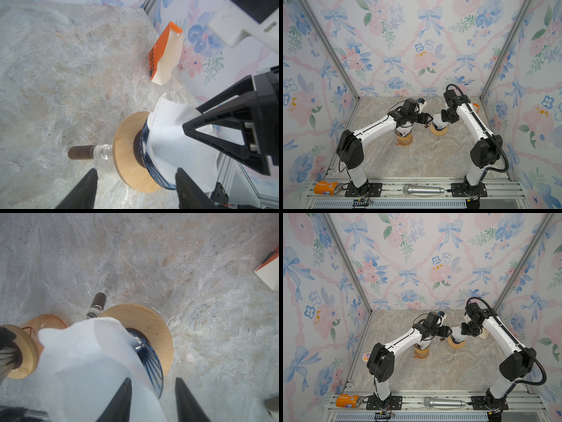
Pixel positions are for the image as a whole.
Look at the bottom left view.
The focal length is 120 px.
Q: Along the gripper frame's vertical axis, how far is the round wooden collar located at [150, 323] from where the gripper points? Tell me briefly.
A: Roughly 0.013 meters up.
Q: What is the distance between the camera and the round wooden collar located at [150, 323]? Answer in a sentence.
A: I'd say 0.153 meters.
